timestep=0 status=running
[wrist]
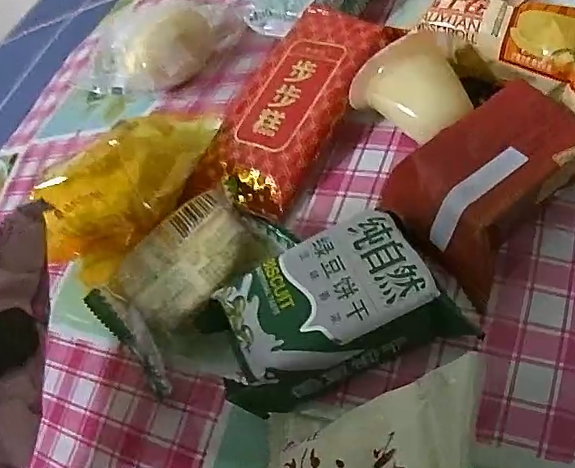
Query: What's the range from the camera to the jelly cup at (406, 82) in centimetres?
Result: 18.3 cm
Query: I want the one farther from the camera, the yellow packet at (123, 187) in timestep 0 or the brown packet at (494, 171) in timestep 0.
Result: the yellow packet
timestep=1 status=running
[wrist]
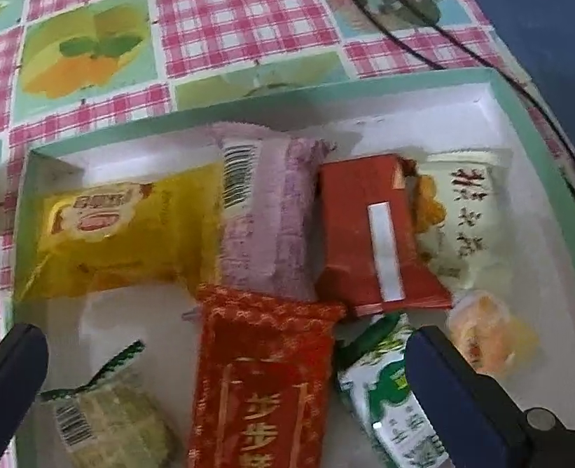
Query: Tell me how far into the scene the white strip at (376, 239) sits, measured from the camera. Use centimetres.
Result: 18.5 cm
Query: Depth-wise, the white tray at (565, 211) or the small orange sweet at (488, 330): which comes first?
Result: the small orange sweet
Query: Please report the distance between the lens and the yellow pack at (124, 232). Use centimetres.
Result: 17.1 cm
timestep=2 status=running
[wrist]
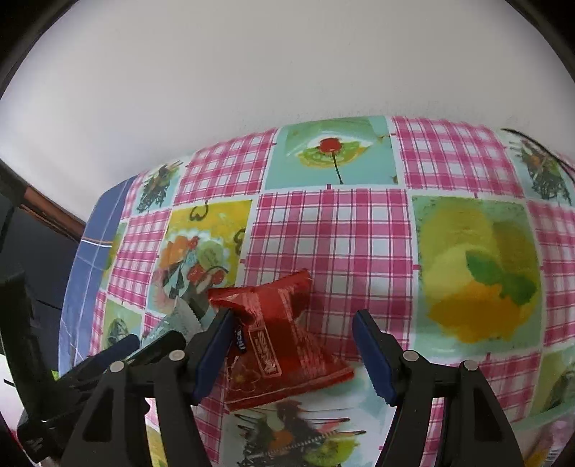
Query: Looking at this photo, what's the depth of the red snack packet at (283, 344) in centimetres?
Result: 10.3 cm
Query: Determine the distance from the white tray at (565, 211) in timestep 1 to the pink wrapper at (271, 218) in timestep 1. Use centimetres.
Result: 16.4 cm
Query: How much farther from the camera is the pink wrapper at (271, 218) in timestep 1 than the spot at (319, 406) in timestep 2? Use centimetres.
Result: 6.8 cm
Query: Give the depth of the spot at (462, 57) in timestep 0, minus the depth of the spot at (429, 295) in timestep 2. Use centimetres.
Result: 8.0 cm
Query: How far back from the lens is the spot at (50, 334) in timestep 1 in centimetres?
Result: 20.1 cm
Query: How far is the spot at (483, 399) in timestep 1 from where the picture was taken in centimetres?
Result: 7.9 cm
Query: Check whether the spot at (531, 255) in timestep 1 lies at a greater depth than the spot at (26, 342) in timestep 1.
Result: yes
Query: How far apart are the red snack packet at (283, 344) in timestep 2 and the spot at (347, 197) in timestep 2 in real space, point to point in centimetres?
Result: 11.5 cm
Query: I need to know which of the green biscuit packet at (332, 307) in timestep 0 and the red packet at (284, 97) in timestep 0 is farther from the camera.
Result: the red packet
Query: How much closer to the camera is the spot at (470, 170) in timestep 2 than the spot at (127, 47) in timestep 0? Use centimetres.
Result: 13.2 cm
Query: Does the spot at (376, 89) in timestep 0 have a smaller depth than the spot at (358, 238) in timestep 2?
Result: no
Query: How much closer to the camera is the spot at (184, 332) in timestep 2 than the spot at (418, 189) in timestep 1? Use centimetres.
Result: 5.9 cm
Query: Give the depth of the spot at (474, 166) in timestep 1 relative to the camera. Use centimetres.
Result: 21.6 cm
